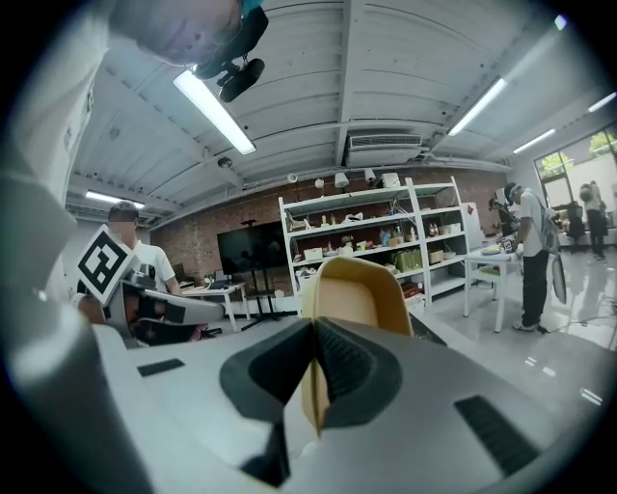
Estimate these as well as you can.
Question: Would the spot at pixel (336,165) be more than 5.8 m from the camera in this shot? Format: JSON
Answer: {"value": false}

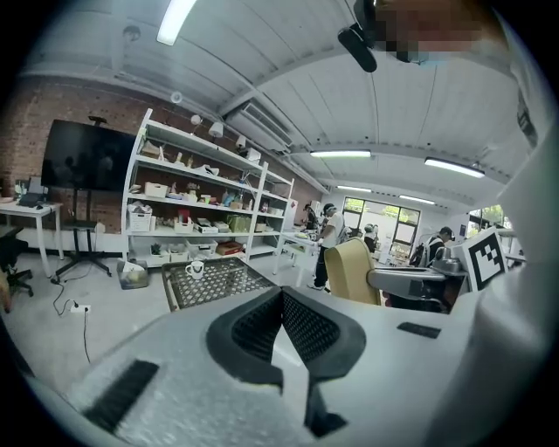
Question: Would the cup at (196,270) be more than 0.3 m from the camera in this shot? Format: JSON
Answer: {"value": true}

